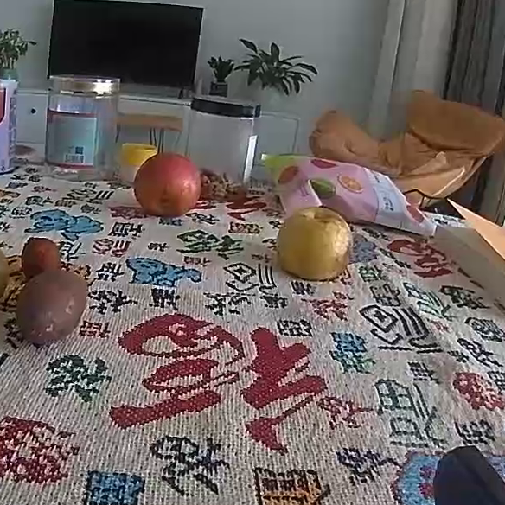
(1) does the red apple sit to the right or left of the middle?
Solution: left
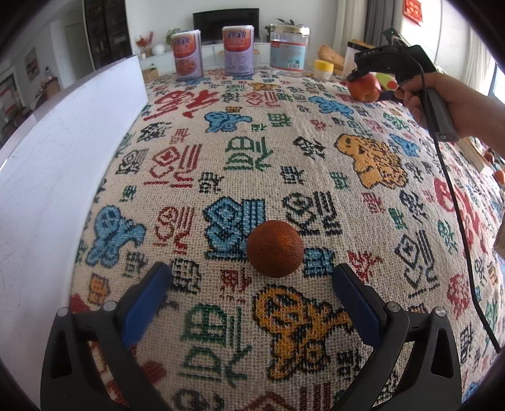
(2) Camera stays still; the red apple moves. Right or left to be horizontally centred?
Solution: left
